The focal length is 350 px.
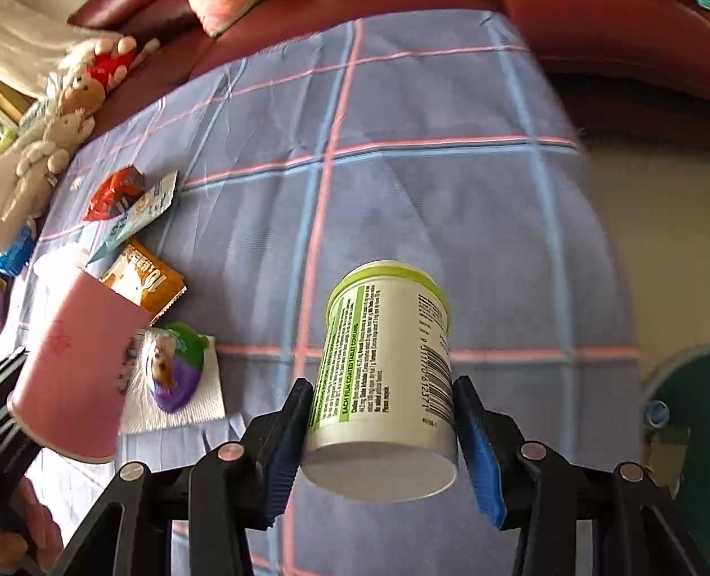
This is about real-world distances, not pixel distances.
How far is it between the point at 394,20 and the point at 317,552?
1.749ft

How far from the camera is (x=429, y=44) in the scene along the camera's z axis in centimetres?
30.2

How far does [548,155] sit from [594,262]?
0.293 feet

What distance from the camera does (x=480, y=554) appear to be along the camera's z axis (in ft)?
0.452

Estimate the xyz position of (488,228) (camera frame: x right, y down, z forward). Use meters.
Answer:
(0.084, -0.039, 0.207)

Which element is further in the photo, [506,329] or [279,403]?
[279,403]

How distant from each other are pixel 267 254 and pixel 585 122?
0.786m

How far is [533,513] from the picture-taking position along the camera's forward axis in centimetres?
5.0

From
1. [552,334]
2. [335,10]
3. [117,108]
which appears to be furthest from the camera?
[117,108]

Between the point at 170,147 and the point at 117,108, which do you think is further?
the point at 117,108

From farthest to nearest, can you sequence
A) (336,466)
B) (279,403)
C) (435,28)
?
(435,28) → (279,403) → (336,466)

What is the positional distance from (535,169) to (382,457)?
0.714 feet

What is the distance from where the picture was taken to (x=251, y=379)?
0.716 ft

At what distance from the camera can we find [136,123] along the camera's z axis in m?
0.465

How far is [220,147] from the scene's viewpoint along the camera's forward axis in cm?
32.9

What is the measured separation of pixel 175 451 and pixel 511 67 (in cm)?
44.1

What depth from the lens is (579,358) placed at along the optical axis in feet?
0.531

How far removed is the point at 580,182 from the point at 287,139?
0.251m

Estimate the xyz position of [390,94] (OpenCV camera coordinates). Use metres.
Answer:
(0.029, -0.179, 0.282)

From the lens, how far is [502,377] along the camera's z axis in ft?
0.566

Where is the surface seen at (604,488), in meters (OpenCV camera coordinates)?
(0.059, 0.048, 0.056)

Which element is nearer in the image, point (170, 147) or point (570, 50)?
point (170, 147)

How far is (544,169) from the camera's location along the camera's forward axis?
0.684ft
